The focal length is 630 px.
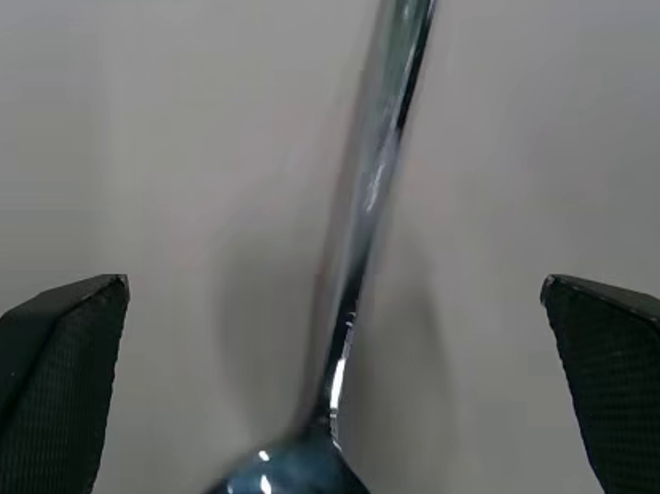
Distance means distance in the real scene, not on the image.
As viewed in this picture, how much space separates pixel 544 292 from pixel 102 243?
0.279 ft

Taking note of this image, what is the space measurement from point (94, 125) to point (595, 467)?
11.7 cm

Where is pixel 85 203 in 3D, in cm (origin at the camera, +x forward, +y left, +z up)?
(13.0, 5.2, 0.9)

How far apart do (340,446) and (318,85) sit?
0.079 metres

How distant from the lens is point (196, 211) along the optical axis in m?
0.132

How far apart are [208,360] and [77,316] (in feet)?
0.147

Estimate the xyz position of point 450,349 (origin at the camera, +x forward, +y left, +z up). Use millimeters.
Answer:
(121, -22, -20)

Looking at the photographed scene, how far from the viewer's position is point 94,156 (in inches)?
5.30

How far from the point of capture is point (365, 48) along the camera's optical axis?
14.8cm

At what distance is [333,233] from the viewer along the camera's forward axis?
0.431ft

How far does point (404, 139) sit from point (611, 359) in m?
0.069

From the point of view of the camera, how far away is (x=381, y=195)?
0.441 ft

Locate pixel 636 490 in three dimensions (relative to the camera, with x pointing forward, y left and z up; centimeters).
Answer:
(7.9, -3.7, -3.0)

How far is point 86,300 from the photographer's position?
0.263ft

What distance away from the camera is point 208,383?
116 millimetres

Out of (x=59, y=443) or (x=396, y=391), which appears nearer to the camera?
(x=59, y=443)

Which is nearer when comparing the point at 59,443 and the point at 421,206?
the point at 59,443

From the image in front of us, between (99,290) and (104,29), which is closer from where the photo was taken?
(99,290)

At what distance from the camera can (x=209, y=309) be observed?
12.3 centimetres

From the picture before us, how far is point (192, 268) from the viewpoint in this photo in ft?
0.415

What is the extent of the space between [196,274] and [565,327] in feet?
0.225
